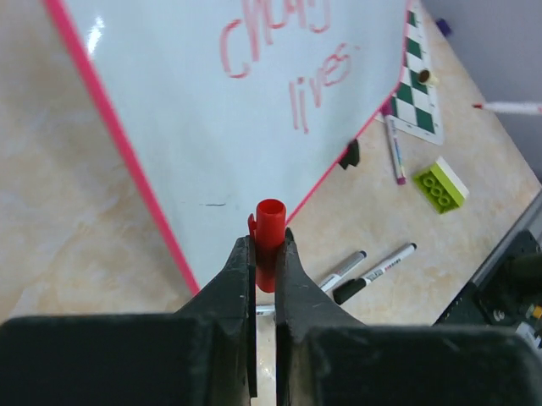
**Question:** Taking depth into account, what's the distance between point <69, 300> and point <303, 352>, in cm?
**Answer:** 27.0 centimetres.

**Question:** How far back from the lens is point <303, 352>, in cm?
**Answer:** 4.2 centimetres.

**Question:** how far point <445, 176> from point <395, 86>
(in cm)
**Answer:** 15.2 centimetres.

**Question:** Can you tell if point <395, 86> is closer to the camera than point <144, 353>?
**Answer:** No.

**Question:** What's the distance from my viewpoint to point <181, 83>, in cm?
**Answer:** 19.2 centimetres.

**Question:** depth from camera for point <445, 176>
(in cm)
**Answer:** 47.5 centimetres.

